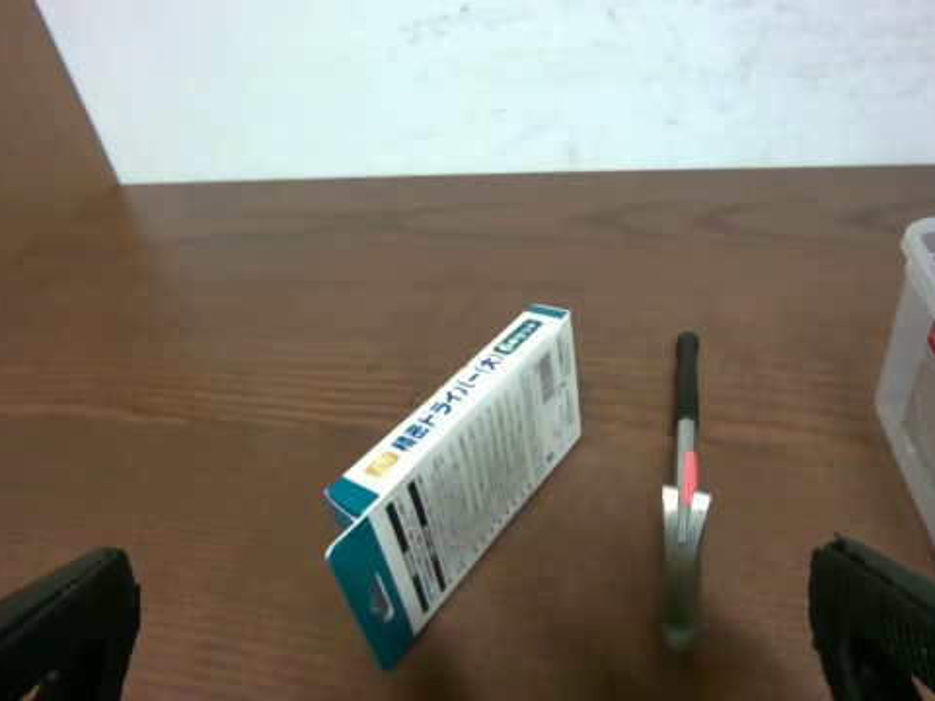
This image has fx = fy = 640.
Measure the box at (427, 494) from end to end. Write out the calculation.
True size: about 14.5 cm
Edge pixels: (345, 597), (569, 320)
Size in the image = sqrt((569 - 345)^2 + (597 - 320)^2) = 356 px
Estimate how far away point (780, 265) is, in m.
0.444
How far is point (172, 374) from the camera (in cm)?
40.7
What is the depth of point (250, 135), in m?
0.635
